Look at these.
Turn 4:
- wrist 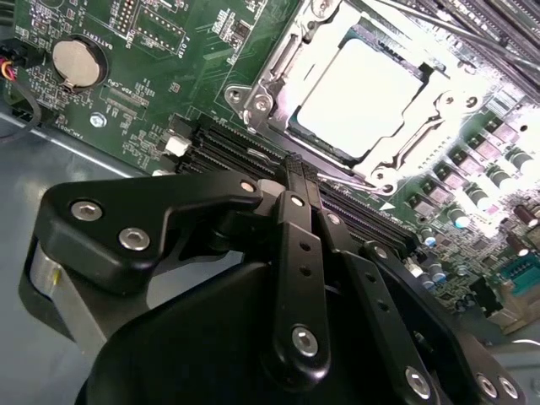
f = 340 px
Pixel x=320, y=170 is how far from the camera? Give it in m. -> I'd say 0.175 m.
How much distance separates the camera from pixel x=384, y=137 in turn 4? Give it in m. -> I'd say 0.157 m.
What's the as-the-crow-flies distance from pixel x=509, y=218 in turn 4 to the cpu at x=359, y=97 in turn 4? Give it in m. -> Close to 0.120 m.
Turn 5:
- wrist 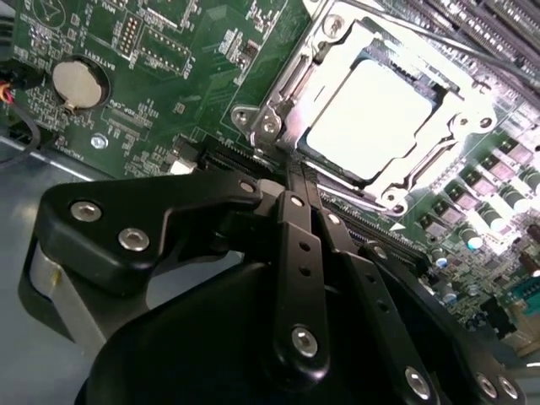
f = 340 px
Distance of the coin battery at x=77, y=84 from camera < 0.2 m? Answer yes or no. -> Yes
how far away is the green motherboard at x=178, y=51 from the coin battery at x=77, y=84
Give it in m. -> ~0.045 m
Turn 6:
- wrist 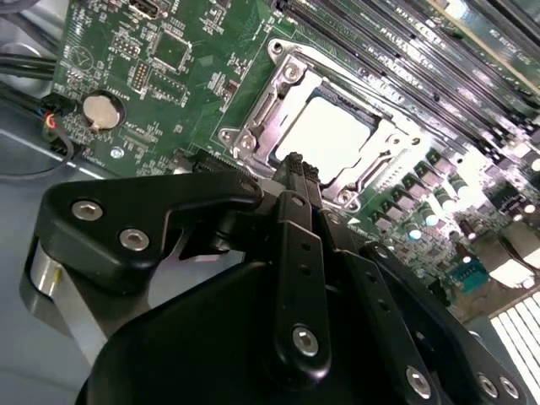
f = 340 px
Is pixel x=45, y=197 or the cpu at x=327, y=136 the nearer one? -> Pixel x=45, y=197 is closest.
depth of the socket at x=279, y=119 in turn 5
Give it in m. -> Looks like 0.145 m.
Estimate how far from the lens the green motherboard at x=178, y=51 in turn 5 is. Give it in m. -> Its depth is about 0.136 m.
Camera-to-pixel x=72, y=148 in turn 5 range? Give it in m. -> It's about 0.162 m away.
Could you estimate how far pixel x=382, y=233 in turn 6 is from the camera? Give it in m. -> Approximately 0.233 m.
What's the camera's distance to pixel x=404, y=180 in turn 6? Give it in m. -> Pixel x=404, y=180 in turn 6 sits about 0.207 m away.
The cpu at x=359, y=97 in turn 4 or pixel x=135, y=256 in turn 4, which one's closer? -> pixel x=135, y=256 in turn 4
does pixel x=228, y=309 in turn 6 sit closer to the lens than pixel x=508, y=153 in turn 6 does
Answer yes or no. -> Yes
